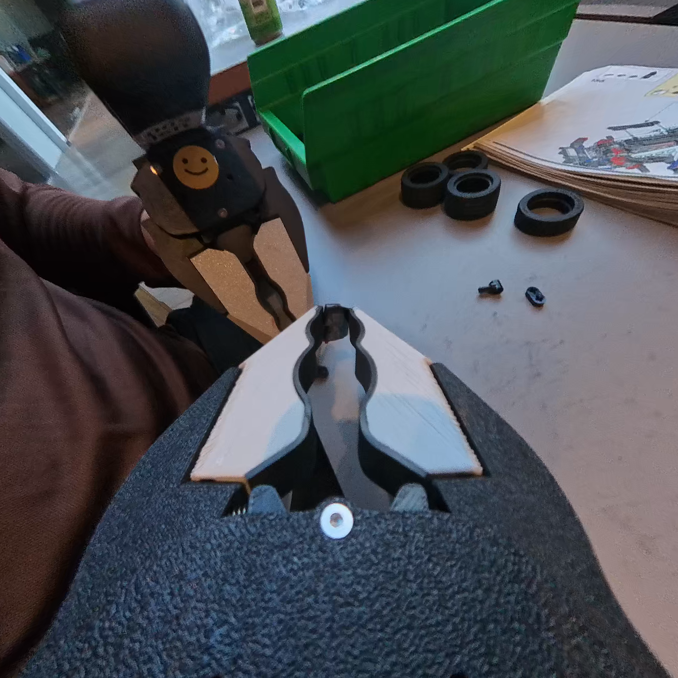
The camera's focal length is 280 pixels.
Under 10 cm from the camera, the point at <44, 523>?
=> no
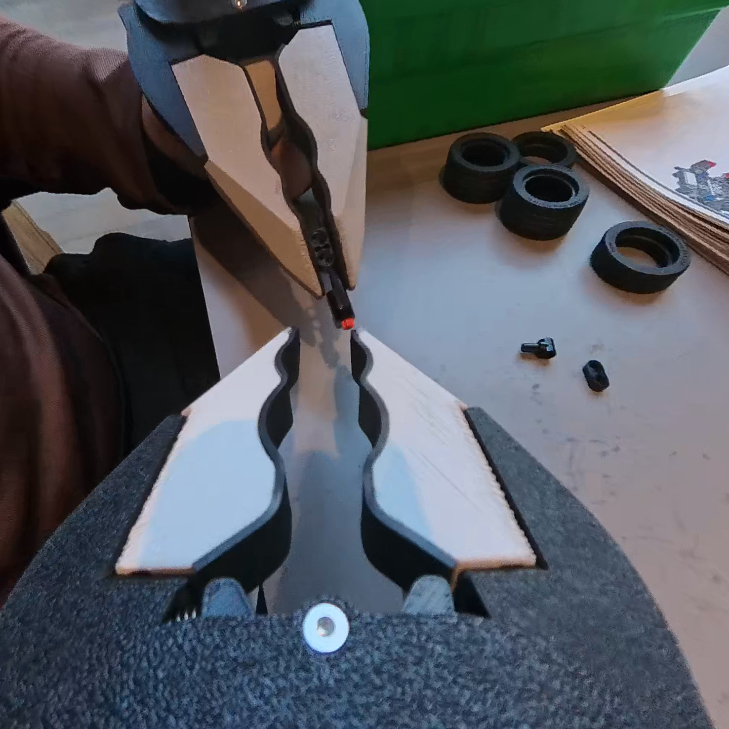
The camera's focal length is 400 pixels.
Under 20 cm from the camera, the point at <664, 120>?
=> no
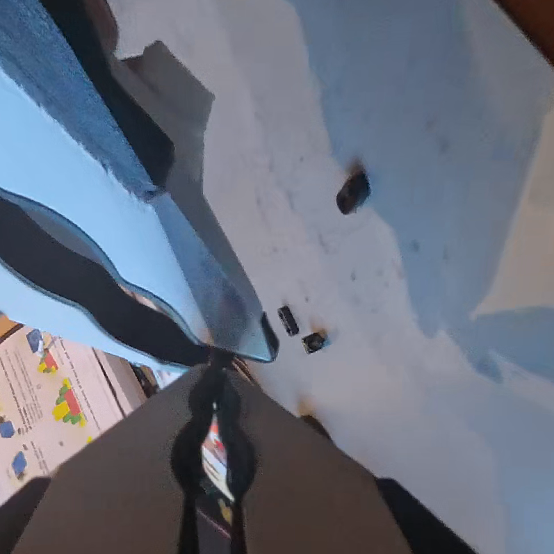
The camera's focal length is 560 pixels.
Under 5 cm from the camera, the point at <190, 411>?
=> no
